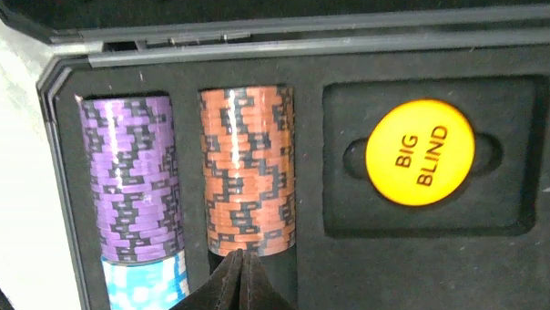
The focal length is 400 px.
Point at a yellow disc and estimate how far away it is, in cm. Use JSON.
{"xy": [420, 149], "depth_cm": 18.0}
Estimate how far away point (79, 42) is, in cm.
15.8
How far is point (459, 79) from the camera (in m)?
0.164
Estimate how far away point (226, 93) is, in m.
0.147
